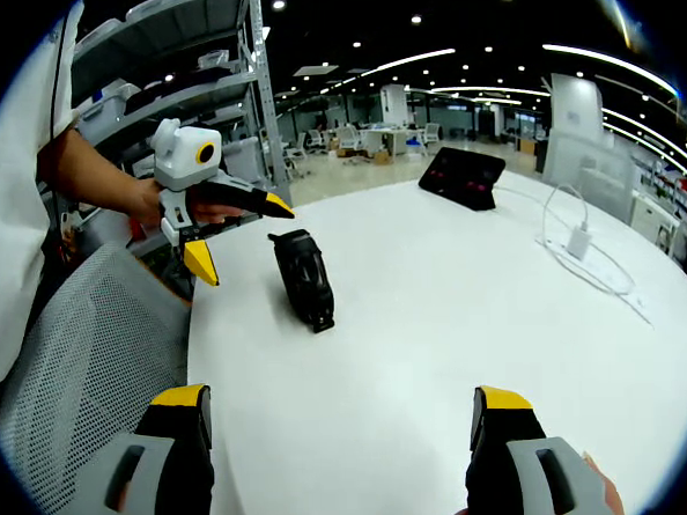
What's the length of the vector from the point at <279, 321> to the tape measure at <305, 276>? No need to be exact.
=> The distance is about 7 centimeters.
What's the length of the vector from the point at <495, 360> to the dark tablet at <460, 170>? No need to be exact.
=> The distance is about 50 centimeters.
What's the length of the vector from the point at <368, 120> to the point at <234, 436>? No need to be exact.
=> The distance is about 625 centimeters.
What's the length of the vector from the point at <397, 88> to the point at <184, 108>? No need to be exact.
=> The distance is about 519 centimeters.
